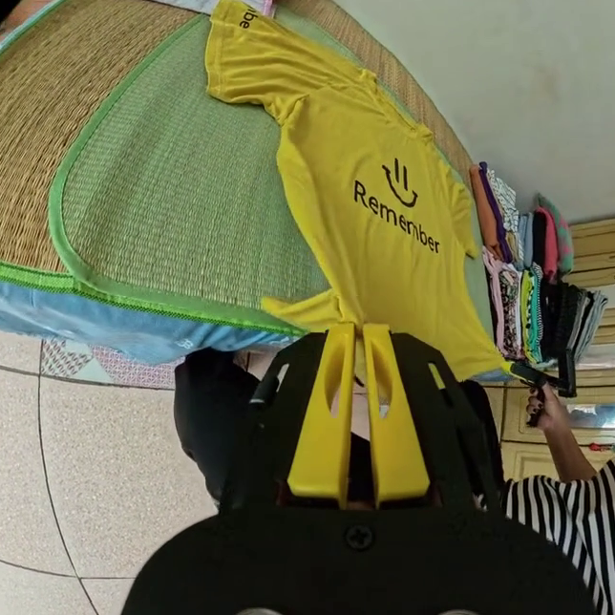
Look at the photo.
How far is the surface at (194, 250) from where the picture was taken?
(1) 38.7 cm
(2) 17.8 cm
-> (1)
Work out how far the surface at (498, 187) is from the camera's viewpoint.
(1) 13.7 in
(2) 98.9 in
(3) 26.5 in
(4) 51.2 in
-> (4)
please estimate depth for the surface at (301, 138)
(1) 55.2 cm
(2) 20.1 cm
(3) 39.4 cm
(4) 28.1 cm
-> (1)
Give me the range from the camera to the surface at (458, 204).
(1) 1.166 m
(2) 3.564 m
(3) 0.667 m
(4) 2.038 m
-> (1)
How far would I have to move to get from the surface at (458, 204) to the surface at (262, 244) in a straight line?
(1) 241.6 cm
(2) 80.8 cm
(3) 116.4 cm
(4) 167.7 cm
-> (3)
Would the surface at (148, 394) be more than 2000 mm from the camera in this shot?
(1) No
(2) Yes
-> (1)
